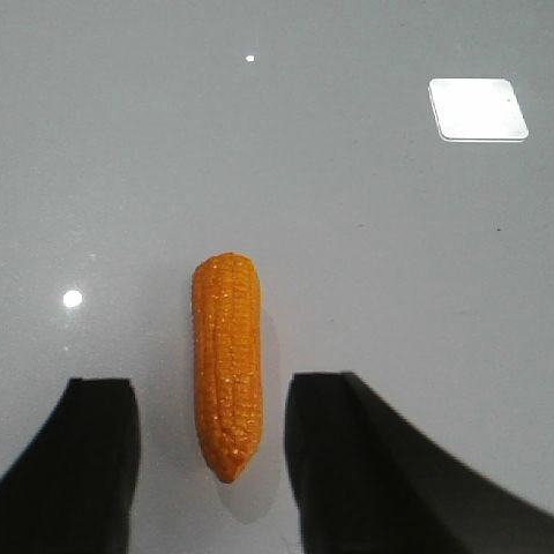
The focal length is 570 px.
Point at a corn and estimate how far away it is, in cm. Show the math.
Position in the image: (225, 289)
Edge pixels: (225, 253), (230, 481)
Span in pixels = √((230 - 225)² + (481 - 253)²) = 228 px
True span ≈ 13.4 cm
Distance from the camera = focal length · true span / span in pixels = 570 · 13.4 / 228 = 33.5 cm
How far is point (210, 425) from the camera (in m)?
0.310
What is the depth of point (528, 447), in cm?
33.4
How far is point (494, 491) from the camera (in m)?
0.076
